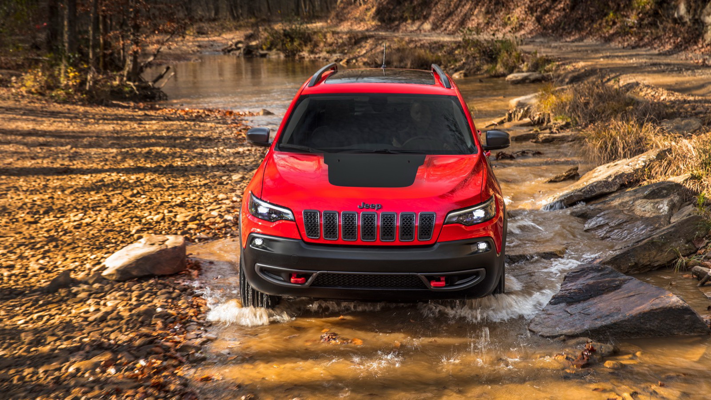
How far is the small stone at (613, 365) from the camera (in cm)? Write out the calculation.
Edges: (603, 363), (624, 366)
Actual span: about 13.8 cm
Span in pixels = sqrt((624 - 603)^2 + (366 - 363)^2) = 21 px
Focal length: about 590 px
Distance from the camera = focal length * actual span / span in pixels = 590 * 13.8 / 21 = 387.7 cm
